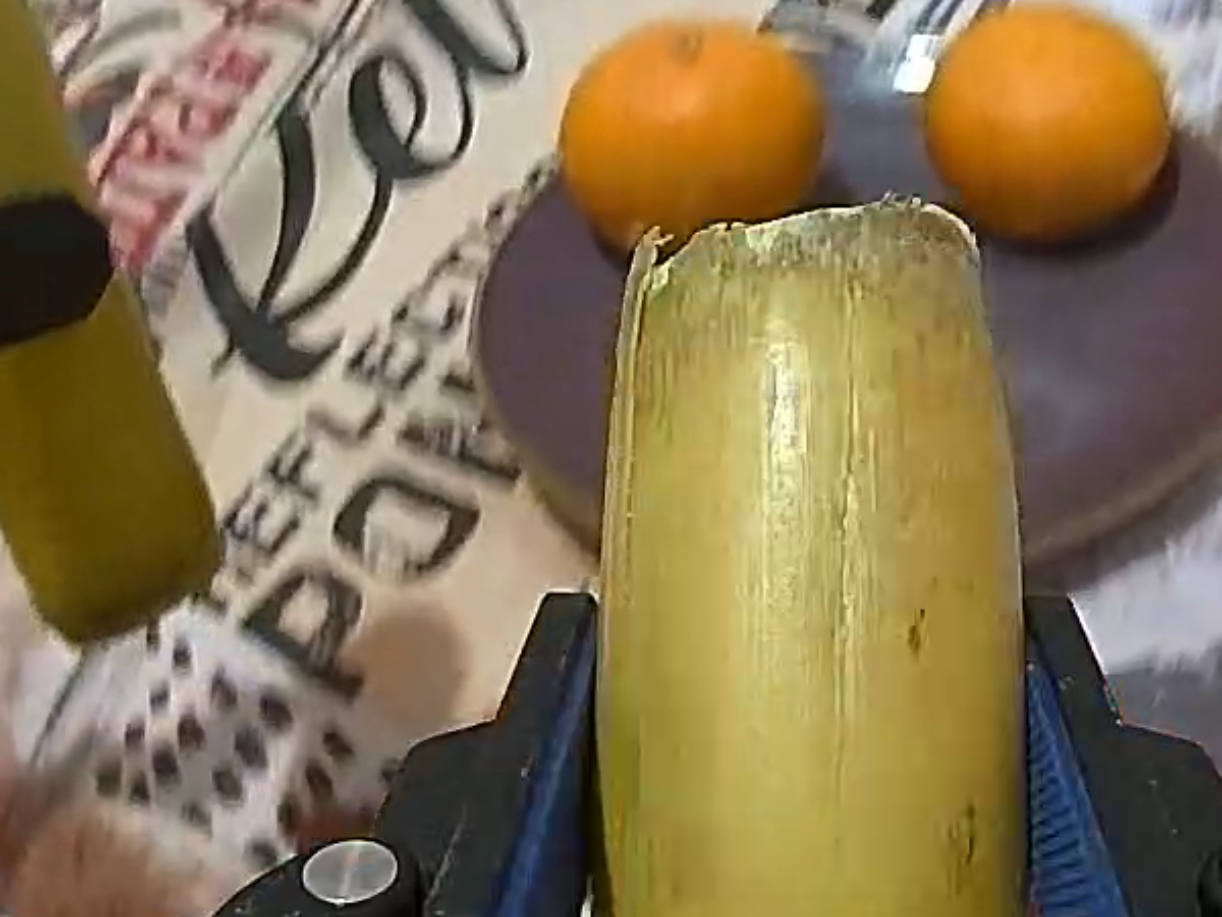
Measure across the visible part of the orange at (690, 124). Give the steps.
True size ≈ 6.7 cm
Edge pixels: (561, 155), (821, 94)
Size in the image = √((821 - 561)² + (155 - 94)²) = 267 px
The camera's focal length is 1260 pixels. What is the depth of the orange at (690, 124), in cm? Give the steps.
Depth = focal length · true size / size in the image = 1260 · 6.7 / 267 = 31.6 cm
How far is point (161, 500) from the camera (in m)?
0.17
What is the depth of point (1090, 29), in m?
0.30
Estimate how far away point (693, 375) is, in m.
0.10
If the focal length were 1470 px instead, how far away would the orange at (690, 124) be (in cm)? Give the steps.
Depth = focal length · true size / size in the image = 1470 · 6.7 / 267 = 36.9 cm
